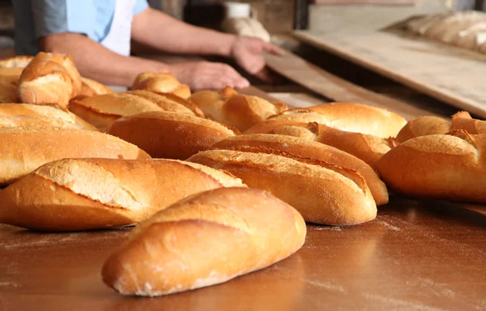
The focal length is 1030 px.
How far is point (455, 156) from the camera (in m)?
1.312
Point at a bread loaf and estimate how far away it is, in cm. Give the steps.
Location: (205, 243)
Endpoints: (101, 272), (299, 215)
Size in the image = sqrt((299 - 101)**2 + (272 - 215)**2) = 206 px
Physical size ~ 22.0 cm
Distance = focal length * physical size / size in the image = 1030 * 22.0 / 206 = 110.0 cm
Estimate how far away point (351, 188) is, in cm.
124.7
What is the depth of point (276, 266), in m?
1.157
